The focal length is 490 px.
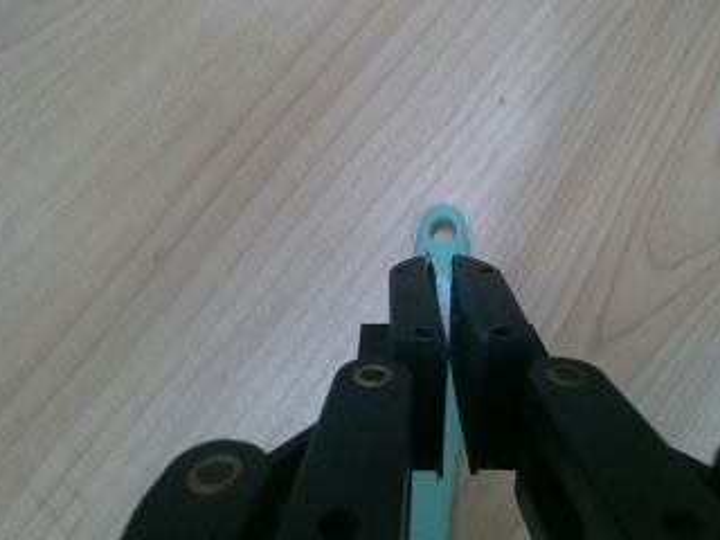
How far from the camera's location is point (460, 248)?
0.476 ft

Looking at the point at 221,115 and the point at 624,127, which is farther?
the point at 221,115

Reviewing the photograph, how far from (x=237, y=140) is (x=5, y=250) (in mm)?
86

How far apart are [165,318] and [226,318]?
20 millimetres

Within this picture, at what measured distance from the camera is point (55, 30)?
0.19 m

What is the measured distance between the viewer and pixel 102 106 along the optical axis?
17.7 cm

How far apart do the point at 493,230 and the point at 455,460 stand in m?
0.07

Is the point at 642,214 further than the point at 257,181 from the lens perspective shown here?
No

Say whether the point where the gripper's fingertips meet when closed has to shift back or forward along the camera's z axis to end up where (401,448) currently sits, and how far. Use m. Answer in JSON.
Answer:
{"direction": "back", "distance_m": 0.055}

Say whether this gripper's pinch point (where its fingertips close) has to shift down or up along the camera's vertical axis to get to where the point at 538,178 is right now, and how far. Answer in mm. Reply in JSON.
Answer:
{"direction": "up", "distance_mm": 35}

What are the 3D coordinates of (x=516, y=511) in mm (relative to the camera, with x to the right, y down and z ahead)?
(41, 64, 126)

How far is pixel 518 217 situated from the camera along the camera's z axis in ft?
0.47

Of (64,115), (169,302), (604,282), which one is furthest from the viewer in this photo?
(64,115)

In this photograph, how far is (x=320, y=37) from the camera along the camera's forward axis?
0.17 m

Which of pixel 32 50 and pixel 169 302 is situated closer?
pixel 169 302

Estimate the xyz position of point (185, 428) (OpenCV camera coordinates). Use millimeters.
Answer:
(-51, 47, 146)

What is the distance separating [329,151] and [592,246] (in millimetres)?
87

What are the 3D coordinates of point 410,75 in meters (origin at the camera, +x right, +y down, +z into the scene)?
(0.017, -0.065, 0.161)

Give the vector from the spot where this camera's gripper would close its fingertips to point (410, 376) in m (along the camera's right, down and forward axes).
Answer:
(-0.009, 0.008, -0.041)

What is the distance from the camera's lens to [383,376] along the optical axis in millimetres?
73

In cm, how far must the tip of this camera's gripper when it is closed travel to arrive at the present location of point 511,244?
4.5

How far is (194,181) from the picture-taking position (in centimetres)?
16.5

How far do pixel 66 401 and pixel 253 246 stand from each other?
7.4cm

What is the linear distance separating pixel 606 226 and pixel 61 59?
0.20 metres

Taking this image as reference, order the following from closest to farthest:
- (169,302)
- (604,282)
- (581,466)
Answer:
(581,466), (604,282), (169,302)

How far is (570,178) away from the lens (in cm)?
14.5

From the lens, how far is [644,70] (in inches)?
5.85
